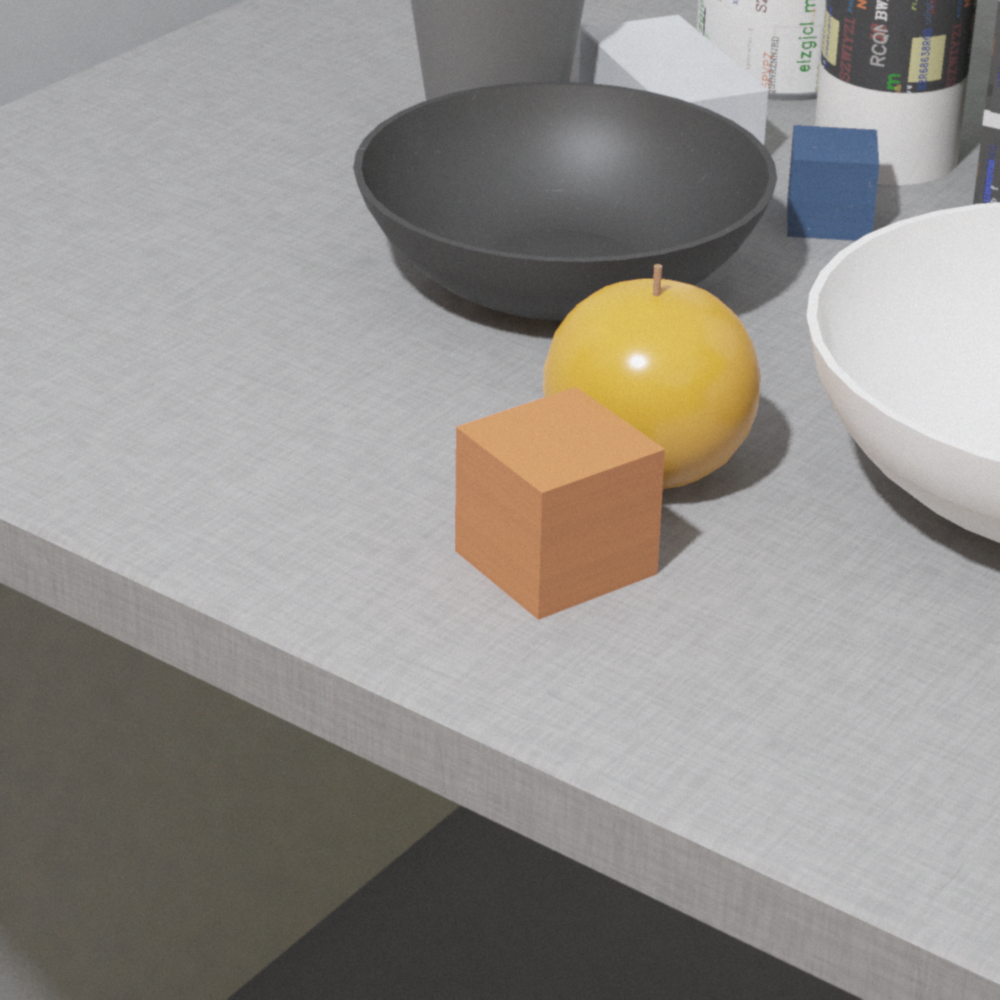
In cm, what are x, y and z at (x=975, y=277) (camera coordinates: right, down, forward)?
(16.6, -7.8, 90.5)

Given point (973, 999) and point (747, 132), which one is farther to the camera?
point (747, 132)

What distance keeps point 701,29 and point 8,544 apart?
1.454 ft

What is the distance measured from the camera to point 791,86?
111.6 centimetres

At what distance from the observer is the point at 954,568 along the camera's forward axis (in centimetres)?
81.5

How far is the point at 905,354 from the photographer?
0.887 metres

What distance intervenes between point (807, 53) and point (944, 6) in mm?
103

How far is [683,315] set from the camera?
820mm

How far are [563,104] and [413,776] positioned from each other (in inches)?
13.90

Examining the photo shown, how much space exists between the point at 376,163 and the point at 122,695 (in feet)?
1.967

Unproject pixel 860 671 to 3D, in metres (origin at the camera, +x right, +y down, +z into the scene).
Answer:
(0.107, 0.051, 0.767)

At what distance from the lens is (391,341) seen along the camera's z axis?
3.064 feet

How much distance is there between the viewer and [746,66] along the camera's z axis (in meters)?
1.116

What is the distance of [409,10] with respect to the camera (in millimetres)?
1204

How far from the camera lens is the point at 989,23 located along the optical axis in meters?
1.203

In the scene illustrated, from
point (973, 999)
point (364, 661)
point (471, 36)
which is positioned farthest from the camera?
point (471, 36)

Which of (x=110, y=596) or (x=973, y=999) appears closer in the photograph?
(x=973, y=999)
